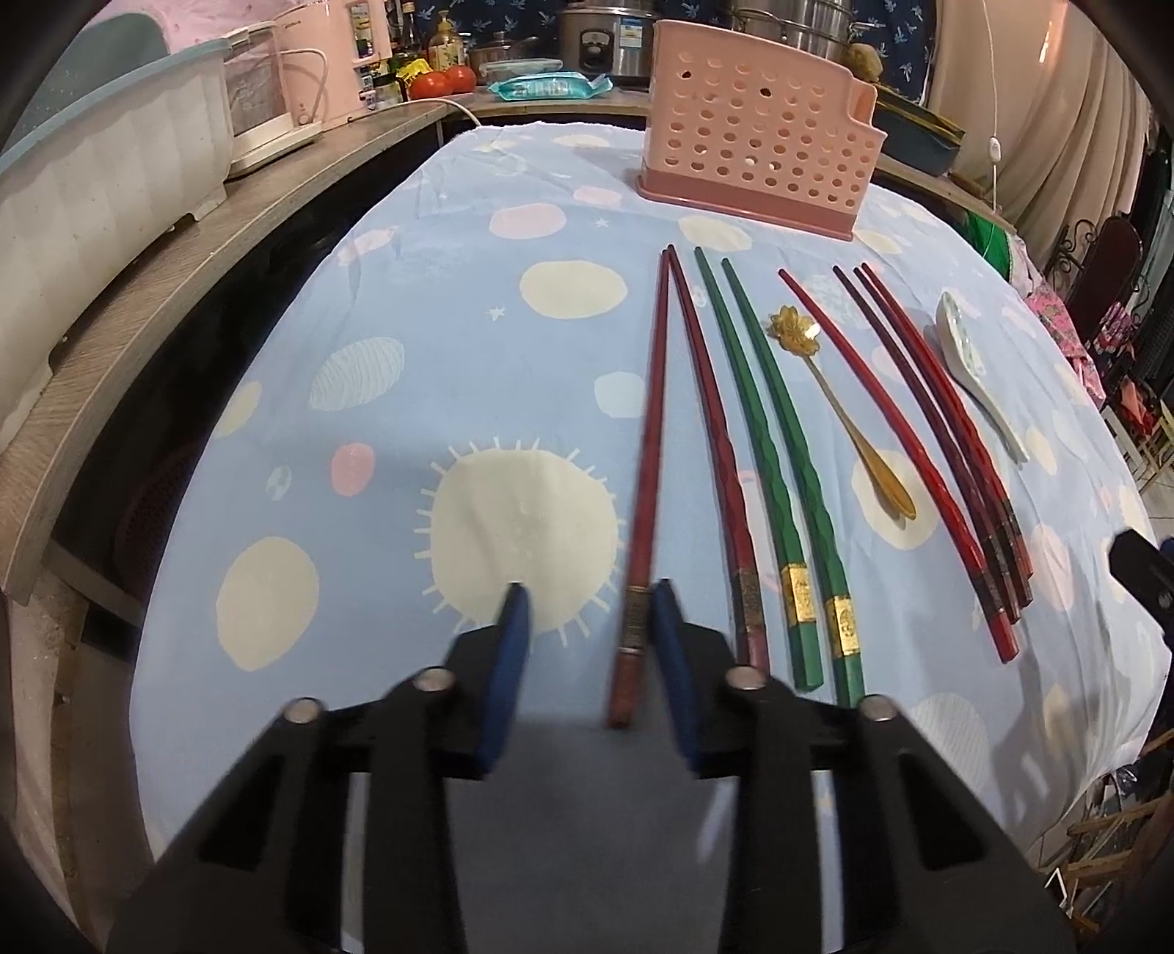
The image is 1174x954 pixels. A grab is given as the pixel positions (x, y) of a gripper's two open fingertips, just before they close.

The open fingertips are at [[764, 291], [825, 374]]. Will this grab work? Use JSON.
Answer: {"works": true}

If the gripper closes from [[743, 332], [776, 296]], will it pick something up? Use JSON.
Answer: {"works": false, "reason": "slips"}

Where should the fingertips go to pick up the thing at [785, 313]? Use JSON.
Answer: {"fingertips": [[754, 300], [835, 364]]}

